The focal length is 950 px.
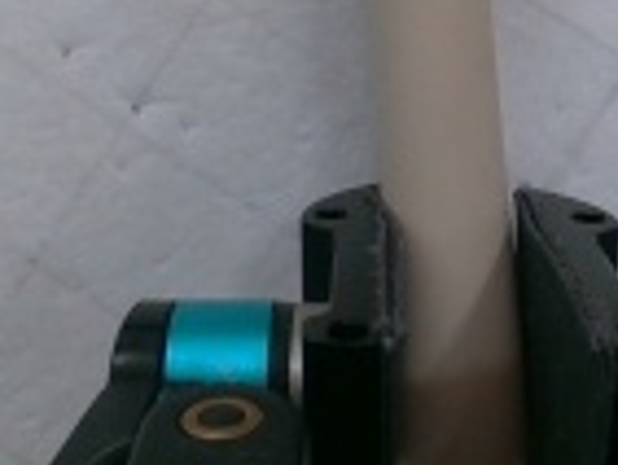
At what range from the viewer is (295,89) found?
11.5 cm

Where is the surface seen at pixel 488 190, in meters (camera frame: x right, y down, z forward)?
(0.017, -0.004, 0.088)

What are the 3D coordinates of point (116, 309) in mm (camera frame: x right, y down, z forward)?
(-23, 9, 115)

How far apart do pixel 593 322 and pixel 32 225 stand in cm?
7.1

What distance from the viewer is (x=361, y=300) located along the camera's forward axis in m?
0.073

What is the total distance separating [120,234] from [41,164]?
0.043 ft

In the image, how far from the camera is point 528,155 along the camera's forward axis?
0.113 meters

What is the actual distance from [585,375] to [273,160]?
0.176ft

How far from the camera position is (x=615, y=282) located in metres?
0.077

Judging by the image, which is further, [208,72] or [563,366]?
[208,72]

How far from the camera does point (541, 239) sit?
8.4 centimetres

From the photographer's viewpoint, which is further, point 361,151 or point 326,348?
point 361,151

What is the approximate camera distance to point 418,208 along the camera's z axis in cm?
8.7

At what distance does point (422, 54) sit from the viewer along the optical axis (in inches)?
3.44

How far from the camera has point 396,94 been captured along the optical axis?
89 mm

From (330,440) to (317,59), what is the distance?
58 mm

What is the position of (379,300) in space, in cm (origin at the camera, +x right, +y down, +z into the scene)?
(0.6, 0.5, 7.3)

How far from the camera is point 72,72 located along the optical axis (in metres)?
0.117

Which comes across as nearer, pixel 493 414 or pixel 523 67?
pixel 493 414

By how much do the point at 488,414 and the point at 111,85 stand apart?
62 millimetres
